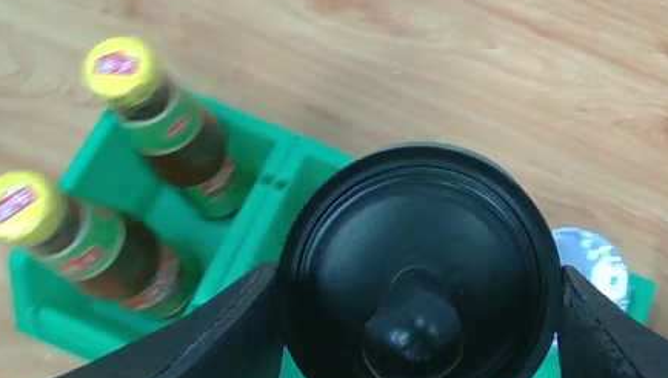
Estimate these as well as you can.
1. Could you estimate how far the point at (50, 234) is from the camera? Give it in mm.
319 mm.
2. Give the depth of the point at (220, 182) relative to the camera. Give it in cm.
43.5 cm.
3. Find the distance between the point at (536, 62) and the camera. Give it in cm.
51.7 cm.
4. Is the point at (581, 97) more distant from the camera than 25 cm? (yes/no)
Yes.
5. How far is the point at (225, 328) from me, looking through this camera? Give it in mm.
110 mm.
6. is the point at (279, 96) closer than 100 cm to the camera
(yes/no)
Yes.
